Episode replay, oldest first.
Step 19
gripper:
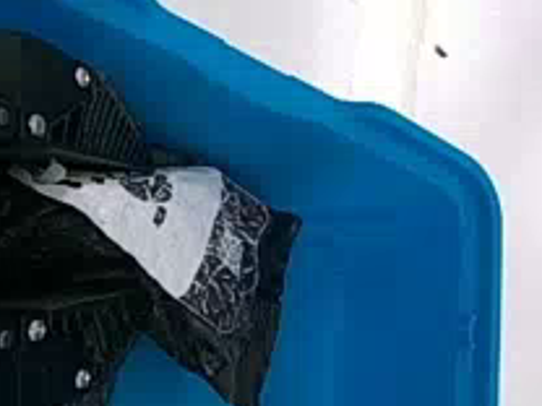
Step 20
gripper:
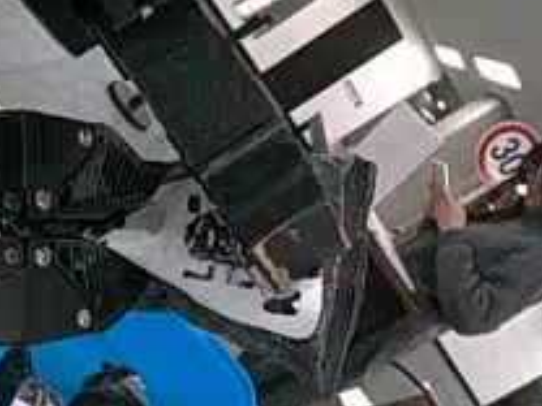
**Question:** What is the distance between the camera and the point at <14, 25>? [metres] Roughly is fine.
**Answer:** 2.80 m or so.

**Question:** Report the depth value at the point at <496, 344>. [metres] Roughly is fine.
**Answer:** The camera is 6.71 m from the point at <496, 344>.

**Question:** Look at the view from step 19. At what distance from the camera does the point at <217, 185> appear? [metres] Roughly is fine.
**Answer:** It's roughly 0.19 m from the lens.

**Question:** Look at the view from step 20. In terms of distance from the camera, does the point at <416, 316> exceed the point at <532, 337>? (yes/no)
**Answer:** no

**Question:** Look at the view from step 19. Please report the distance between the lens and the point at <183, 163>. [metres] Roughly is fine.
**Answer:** 0.23 m, roughly.

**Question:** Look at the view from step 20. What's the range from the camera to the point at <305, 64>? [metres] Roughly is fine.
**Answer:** Estimated at 6.28 m.

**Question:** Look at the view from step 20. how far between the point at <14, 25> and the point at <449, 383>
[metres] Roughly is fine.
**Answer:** Roughly 6.09 m.

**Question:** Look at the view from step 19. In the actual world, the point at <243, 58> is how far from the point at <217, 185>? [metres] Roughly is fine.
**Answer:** Just about 0.04 m.

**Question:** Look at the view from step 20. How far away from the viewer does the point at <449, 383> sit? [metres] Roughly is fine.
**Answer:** Estimated at 6.78 m.

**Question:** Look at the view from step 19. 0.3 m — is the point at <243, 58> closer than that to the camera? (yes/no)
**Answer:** yes

